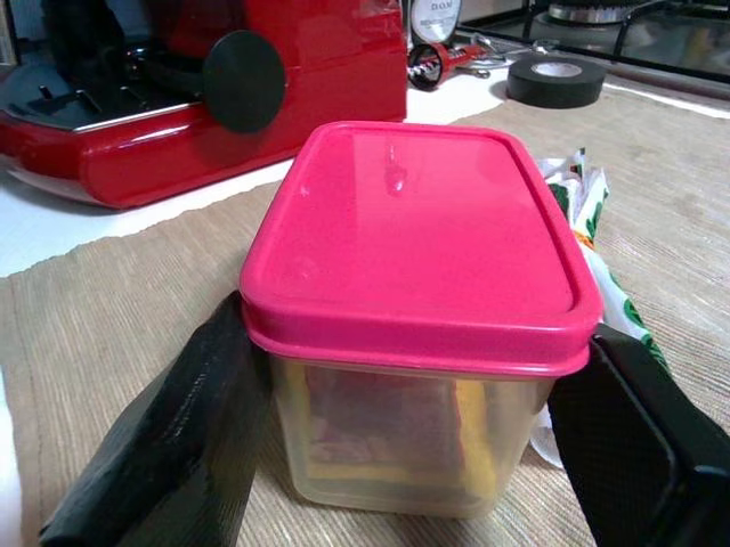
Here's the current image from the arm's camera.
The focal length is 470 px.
**Question:** Quick one: depth of the box @ (415, 308)?
**Answer:** Looks like 7.3 cm.

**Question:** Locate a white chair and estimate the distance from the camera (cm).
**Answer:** I can't spot any white chair.

